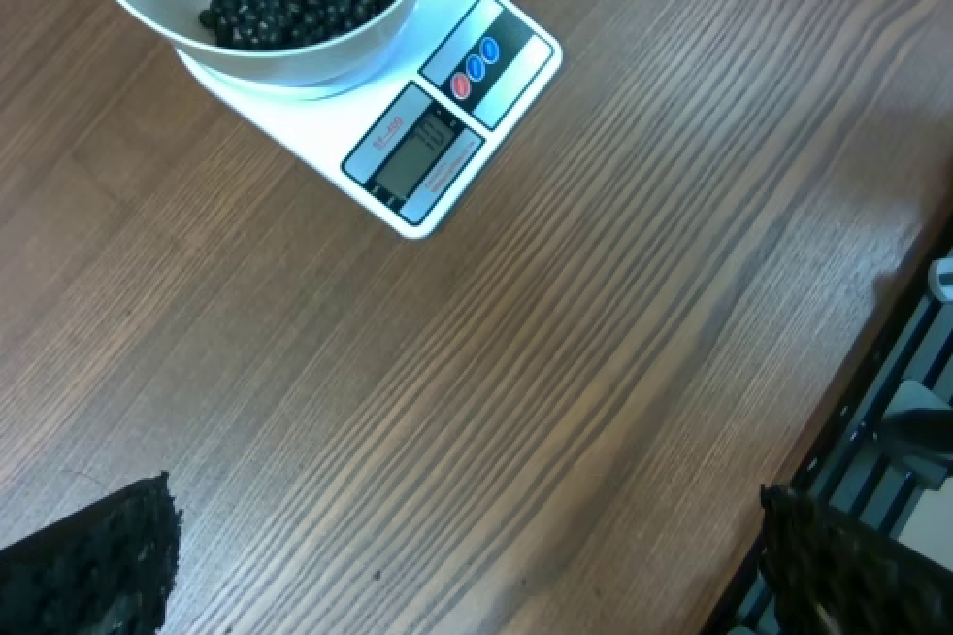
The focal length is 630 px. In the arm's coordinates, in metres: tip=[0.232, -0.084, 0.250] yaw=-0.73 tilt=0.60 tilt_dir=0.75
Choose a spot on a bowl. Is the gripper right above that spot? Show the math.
Bowl: pixel (173, 0)
Going straight down, the gripper lands at: (450, 421)
Offset right in the image ≈ -0.150 m
Offset up in the image ≈ 0.215 m
Image right, in the arm's axes = (cos(yaw), sin(yaw)) = (cos(-0.73), sin(-0.73)) = (0.745, -0.667)
Image up, in the arm's axes = (-sin(yaw), cos(yaw)) = (0.667, 0.745)
Move = offset right · image right + offset up · image up = -0.150 · (0.745, -0.667) + 0.215 · (0.667, 0.745) = (0.032, 0.260) m
Target = tip + move = (0.232, -0.084) + (0.032, 0.260) = (0.264, 0.176) m
Length of the move = √(0.032² + 0.260²) = 0.262 m
Lined up (within 0.02 m)? 0.262 ≥ 0.02, so no
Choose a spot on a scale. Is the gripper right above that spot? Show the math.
Scale: pixel (400, 127)
Going straight down, the gripper lands at: (450, 421)
Offset right in the image ≈ -0.033 m
Offset up in the image ≈ 0.164 m
Image right, in the arm's axes = (cos(yaw), sin(yaw)) = (cos(-0.73), sin(-0.73)) = (0.745, -0.667)
Image up, in the arm's axes = (-sin(yaw), cos(yaw)) = (0.667, 0.745)
Move = offset right · image right + offset up · image up = -0.033 · (0.745, -0.667) + 0.164 · (0.667, 0.745) = (0.085, 0.144) m
Target = tip + move = (0.232, -0.084) + (0.085, 0.144) = (0.317, 0.060) m
Length of the move = √(0.085² + 0.144²) = 0.167 m
Lined up (within 0.02 m)? 0.167 ≥ 0.02, so no
